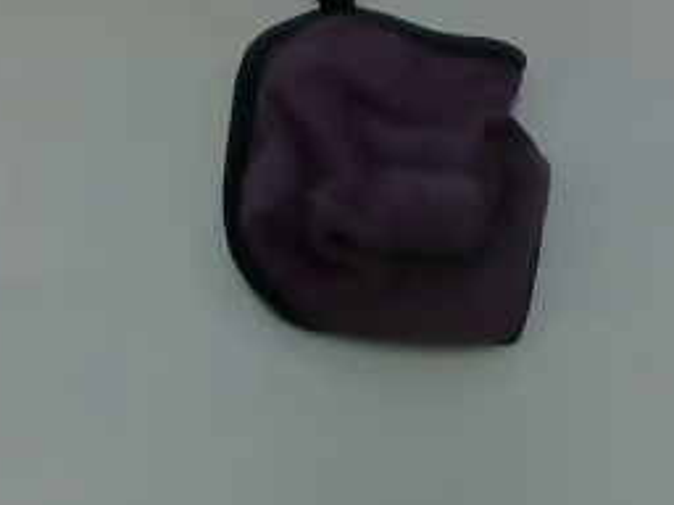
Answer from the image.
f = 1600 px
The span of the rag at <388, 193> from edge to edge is 117 millimetres.
